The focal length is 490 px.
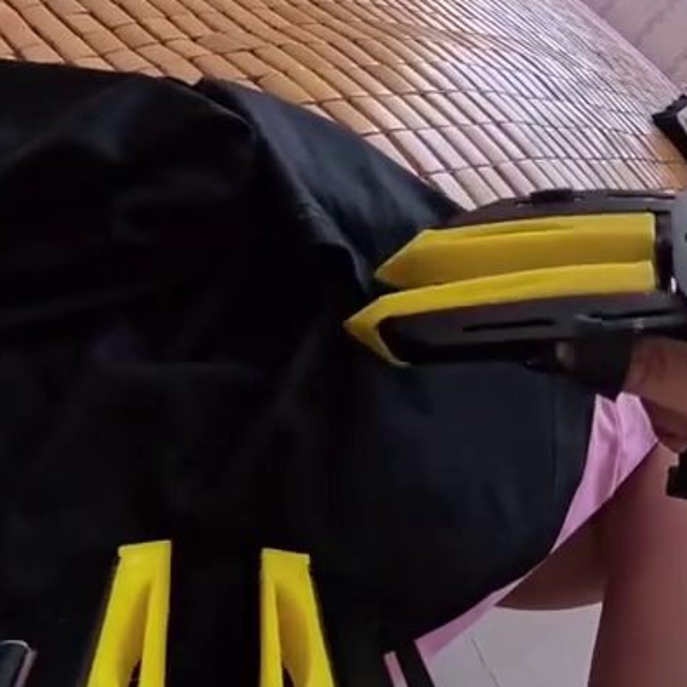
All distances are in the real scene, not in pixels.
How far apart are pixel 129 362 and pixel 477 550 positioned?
188 mm

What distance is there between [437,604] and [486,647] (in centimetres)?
77.3

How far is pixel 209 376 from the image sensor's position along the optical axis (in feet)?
0.667

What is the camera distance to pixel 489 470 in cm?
25.0

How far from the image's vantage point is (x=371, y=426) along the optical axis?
22.8 centimetres

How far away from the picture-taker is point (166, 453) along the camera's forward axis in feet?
0.601

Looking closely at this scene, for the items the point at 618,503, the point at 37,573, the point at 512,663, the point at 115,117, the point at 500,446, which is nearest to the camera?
the point at 37,573

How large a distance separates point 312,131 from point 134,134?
0.106 meters

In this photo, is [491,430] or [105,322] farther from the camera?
[491,430]

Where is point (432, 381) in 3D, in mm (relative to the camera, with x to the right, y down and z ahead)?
(45, 18, 256)

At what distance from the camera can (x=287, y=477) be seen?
195 millimetres

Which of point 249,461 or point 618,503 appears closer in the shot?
point 249,461

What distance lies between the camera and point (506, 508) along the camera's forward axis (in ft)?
0.813

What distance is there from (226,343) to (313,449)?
61 millimetres

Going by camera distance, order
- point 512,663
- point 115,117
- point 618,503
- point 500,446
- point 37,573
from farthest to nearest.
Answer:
1. point 512,663
2. point 618,503
3. point 500,446
4. point 115,117
5. point 37,573

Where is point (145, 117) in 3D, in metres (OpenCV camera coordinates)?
(-0.077, -0.104, 0.202)

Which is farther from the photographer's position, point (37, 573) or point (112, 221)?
point (112, 221)

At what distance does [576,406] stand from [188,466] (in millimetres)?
244

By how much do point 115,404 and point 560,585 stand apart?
1.536 ft

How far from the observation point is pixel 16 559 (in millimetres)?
144

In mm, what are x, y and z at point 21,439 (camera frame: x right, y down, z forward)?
(-128, 30, 167)

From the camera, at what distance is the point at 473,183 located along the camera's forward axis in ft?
1.250

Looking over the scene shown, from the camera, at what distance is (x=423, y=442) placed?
23.8cm
